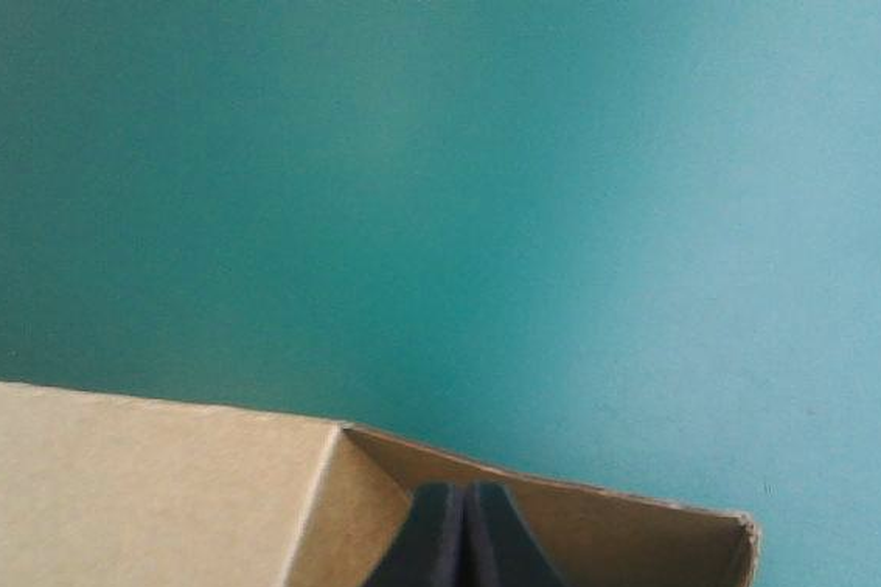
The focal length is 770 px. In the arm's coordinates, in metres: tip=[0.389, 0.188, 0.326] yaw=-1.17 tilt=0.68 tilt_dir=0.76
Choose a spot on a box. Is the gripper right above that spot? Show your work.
Box: pixel (156, 550)
Going straight down, the gripper lands at: (598, 549)
Error right in the picture ≈ -0.087 m
Error up in the picture ≈ -0.002 m
Picture right, in the arm's axes = (cos(yaw), sin(yaw)) = (cos(-1.17), sin(-1.17)) = (0.390, -0.921)
Picture up, in the arm's axes = (-sin(yaw), cos(yaw)) = (0.921, 0.390)
Move = error right × picture right + error up × picture up = -0.087 × (0.390, -0.921) + (-0.002) × (0.921, 0.390) = (-0.036, 0.079) m
New position = tip + move = (0.389, 0.188) + (-0.036, 0.079) = (0.353, 0.267) m
Distance to move = √((-0.036)² + 0.079²) = 0.087 m
Lined up (within 0.02 m)? 0.087 ≥ 0.02, so no
